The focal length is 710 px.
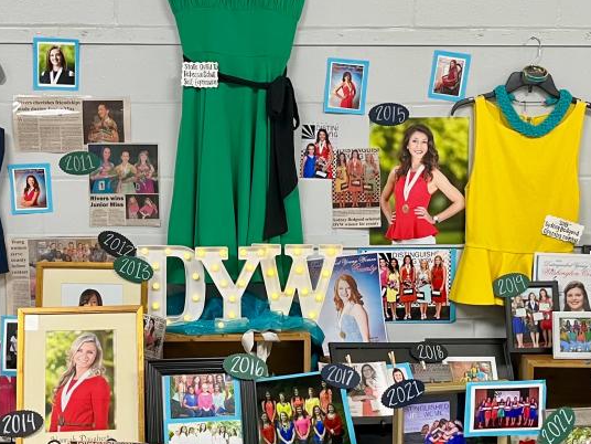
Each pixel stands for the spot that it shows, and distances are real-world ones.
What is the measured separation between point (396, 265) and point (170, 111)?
0.79 metres

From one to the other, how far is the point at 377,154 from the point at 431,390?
28.2 inches

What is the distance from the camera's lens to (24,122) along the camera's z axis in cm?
197

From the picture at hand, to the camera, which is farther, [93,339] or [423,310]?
[423,310]

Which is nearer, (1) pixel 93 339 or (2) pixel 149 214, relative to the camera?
(1) pixel 93 339

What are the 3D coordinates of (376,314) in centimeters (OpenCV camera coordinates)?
(23, 26, 204)

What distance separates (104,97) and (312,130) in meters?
0.60

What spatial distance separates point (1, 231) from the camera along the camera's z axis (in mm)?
1943

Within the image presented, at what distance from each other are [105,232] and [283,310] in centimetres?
51

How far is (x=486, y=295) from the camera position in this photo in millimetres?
2016

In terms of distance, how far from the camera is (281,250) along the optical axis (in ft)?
6.46

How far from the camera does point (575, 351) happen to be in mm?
1867

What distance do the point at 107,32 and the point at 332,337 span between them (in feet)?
3.48

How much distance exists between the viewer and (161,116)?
6.56ft

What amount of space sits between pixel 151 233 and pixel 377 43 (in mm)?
843

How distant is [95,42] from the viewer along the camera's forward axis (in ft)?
6.43

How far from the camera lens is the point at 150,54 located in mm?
1980

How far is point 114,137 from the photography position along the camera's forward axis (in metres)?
2.00

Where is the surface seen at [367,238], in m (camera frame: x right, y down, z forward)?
(0.21, 0.05, 2.08)

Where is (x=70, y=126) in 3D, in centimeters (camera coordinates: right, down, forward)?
(-64, -27, 198)
